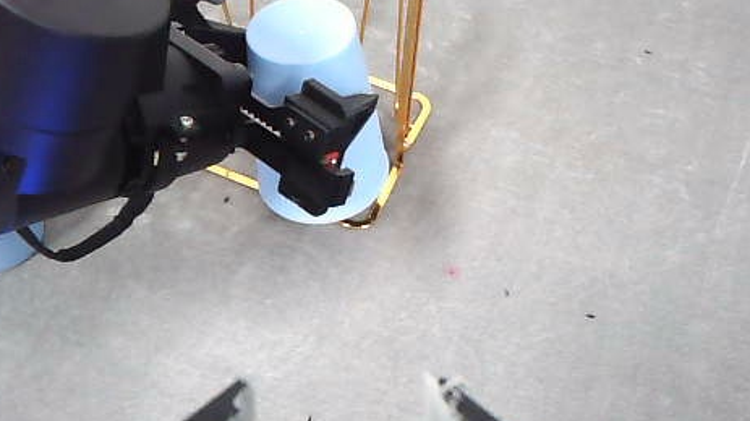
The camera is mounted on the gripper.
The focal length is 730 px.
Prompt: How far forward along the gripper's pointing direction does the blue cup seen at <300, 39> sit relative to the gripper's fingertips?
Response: 258 millimeters.

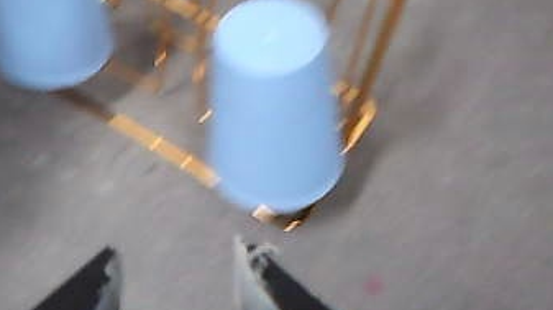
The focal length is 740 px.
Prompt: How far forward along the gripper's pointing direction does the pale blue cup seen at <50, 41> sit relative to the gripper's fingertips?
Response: 309 millimeters.

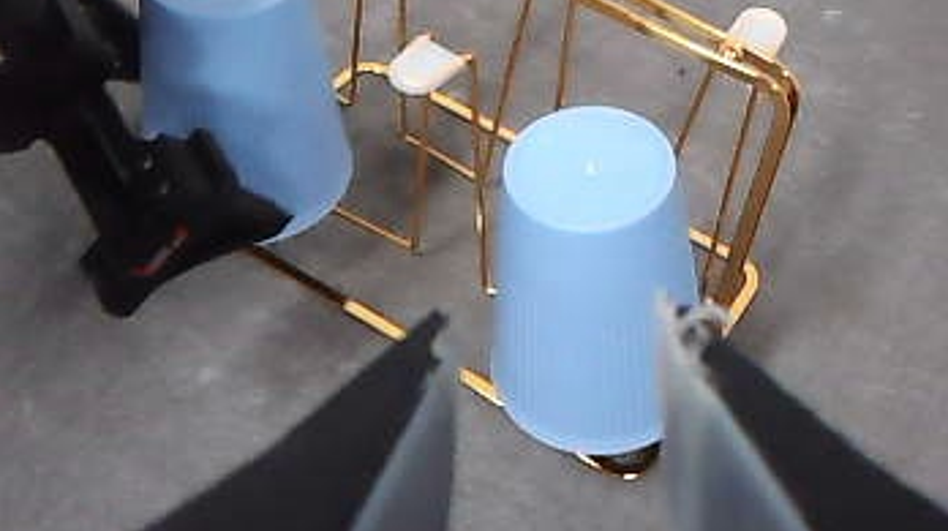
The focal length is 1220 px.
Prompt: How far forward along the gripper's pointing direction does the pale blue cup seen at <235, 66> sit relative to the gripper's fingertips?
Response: 272 millimeters.

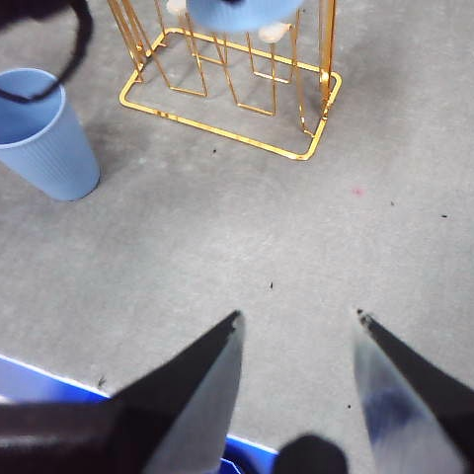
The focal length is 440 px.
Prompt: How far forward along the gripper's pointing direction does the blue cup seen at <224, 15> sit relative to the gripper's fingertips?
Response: 176 millimeters.

